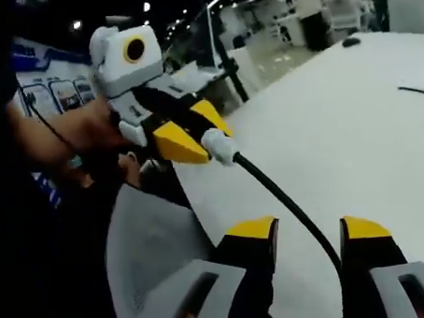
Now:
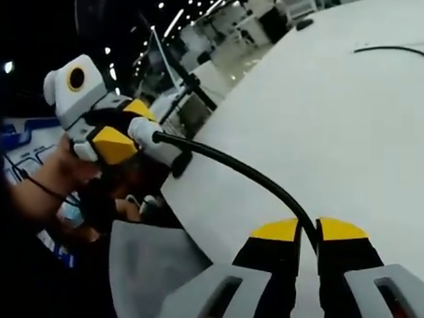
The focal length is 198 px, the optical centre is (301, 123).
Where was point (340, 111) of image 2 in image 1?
[373, 143]
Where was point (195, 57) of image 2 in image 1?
[231, 39]
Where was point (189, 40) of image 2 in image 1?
[227, 20]
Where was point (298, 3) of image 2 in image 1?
[344, 15]
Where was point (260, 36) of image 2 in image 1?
[297, 36]
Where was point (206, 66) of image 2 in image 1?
[241, 52]
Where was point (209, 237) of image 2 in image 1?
[219, 226]
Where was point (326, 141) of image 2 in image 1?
[356, 167]
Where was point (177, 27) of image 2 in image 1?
[219, 5]
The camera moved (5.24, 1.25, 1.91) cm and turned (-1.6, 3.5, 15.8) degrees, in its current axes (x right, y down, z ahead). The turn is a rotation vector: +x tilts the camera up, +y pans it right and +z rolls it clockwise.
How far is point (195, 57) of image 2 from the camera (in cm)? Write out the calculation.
In image 1: (231, 39)
Lens distortion: too large to triangulate
Depth by eye ≈ 476.3 cm
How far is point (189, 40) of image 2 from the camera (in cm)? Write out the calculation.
In image 1: (227, 20)
Lens distortion: too large to triangulate
Depth by eye ≈ 468.6 cm
